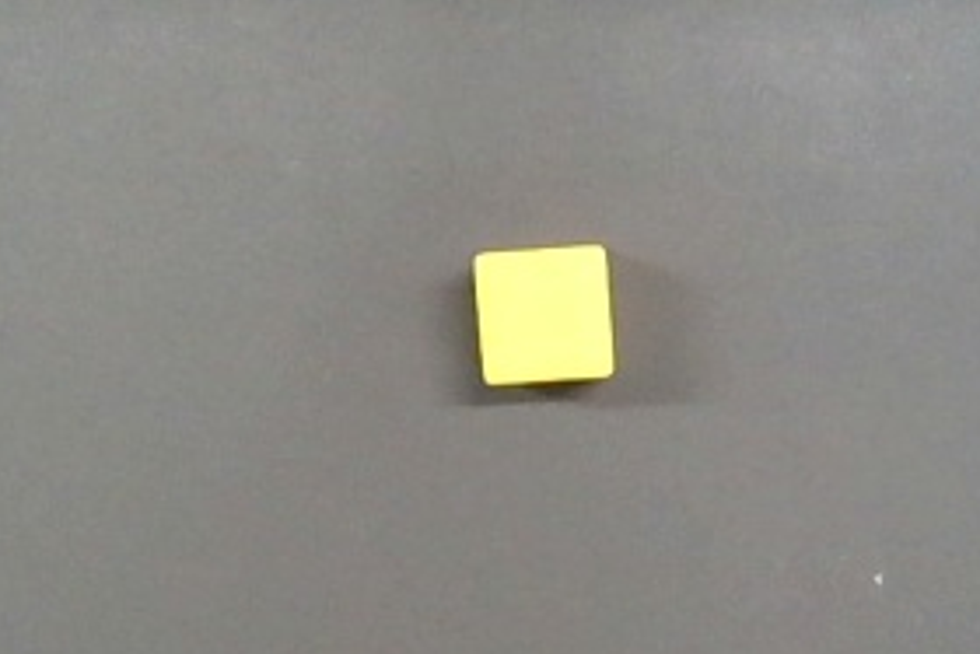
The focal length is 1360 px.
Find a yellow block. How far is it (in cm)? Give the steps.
Pixel: (544, 299)
Opposite edges: (540, 251), (551, 384)
Size in pixels = sqrt((551 - 540)^2 + (384 - 251)^2) = 133 px
True size: about 5.0 cm
Depth = focal length * true size / size in pixels = 1360 * 5.0 / 133 = 51.1 cm
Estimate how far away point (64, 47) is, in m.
0.559
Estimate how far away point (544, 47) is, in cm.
54.7
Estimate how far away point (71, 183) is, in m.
0.567
